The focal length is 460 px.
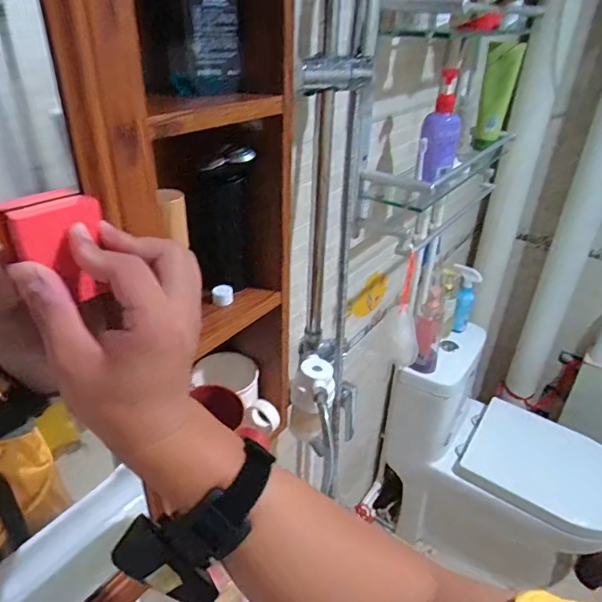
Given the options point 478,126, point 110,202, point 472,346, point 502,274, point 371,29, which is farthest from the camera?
point 502,274

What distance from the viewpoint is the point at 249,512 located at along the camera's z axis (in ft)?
1.053

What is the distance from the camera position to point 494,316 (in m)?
1.742

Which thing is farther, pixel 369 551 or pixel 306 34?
pixel 306 34

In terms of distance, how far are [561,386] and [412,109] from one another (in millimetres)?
1293

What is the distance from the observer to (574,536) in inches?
50.32

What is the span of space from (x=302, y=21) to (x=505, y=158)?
3.313 ft

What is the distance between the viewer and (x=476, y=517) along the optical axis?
4.770ft

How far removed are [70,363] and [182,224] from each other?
18.3 centimetres

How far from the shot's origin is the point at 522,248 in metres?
1.537

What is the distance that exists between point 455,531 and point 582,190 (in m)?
1.136

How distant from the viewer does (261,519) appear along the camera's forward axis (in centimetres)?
32.1

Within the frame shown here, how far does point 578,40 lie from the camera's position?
1.230m

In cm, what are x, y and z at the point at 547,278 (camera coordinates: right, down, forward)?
(80.2, -7.1, 150.9)

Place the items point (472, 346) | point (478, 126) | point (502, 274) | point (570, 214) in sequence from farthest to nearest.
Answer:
point (502, 274) → point (472, 346) → point (570, 214) → point (478, 126)

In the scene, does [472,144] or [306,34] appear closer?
[306,34]

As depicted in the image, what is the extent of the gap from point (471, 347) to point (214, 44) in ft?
4.225

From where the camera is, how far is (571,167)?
130.6cm

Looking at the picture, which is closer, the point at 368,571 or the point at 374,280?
the point at 368,571

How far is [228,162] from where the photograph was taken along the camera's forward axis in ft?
1.455

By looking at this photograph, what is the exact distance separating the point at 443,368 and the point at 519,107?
0.777m

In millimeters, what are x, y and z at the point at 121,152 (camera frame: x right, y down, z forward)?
(-111, -92, 288)

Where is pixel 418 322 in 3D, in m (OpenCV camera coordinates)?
(0.324, 0.059, 1.282)
